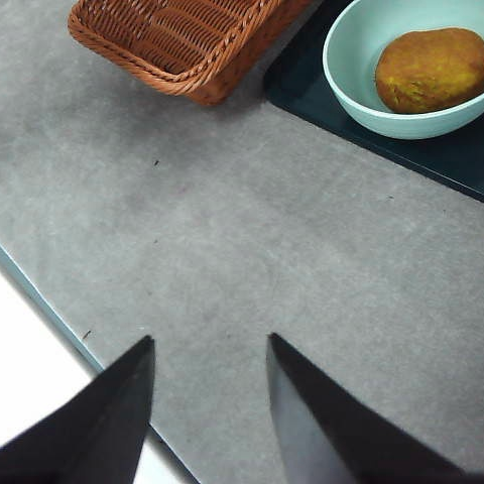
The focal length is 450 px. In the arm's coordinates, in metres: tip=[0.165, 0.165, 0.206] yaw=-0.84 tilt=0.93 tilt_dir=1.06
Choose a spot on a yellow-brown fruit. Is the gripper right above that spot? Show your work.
Yellow-brown fruit: pixel (433, 68)
Spot straight below the gripper: (328, 424)
Error right in the picture ≈ 0.096 m
Error up in the picture ≈ 0.201 m
Picture right, in the arm's axes = (cos(yaw), sin(yaw)) = (cos(-0.84), sin(-0.84)) = (0.667, -0.745)
Picture up, in the arm's axes = (-sin(yaw), cos(yaw)) = (0.745, 0.667)
Move = error right × picture right + error up × picture up = 0.096 × (0.667, -0.745) + 0.201 × (0.745, 0.667) = (0.214, 0.063) m
New position = tip + move = (0.165, 0.165) + (0.214, 0.063) = (0.379, 0.228) m
Length of the move = √(0.214² + 0.063²) = 0.223 m
Lined up (within 0.02 m)? 0.223 ≥ 0.02, so no
